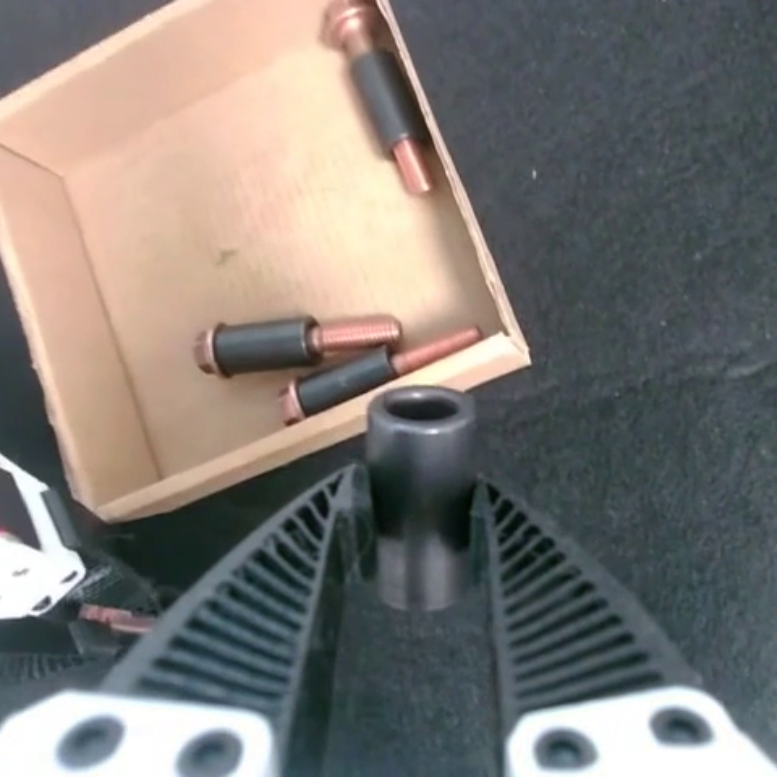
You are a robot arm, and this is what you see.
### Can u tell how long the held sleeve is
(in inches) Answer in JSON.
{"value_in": 1.6}

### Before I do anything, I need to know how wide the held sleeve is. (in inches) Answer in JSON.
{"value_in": 0.7}

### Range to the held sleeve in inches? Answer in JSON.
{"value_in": 5.0}

